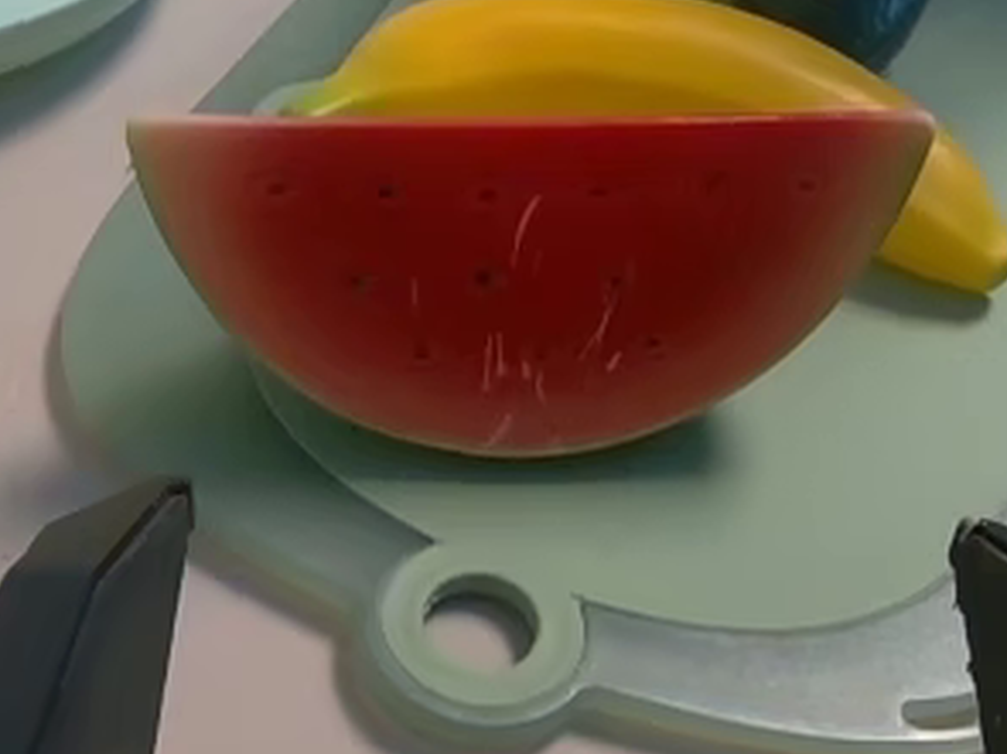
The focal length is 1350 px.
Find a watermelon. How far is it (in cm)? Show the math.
Position in the image: (479, 284)
Edge pixels: (197, 288), (849, 281)
Span in pixels = sqrt((849 - 197)**2 + (288 - 281)**2) = 652 px
True span ~ 11.3 cm
Depth = focal length * true span / span in pixels = 1350 * 11.3 / 652 = 23.4 cm
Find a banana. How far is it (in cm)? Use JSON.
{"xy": [523, 46], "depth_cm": 30.7}
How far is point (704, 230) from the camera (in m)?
0.224
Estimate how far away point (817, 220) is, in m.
0.228
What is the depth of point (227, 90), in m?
0.326
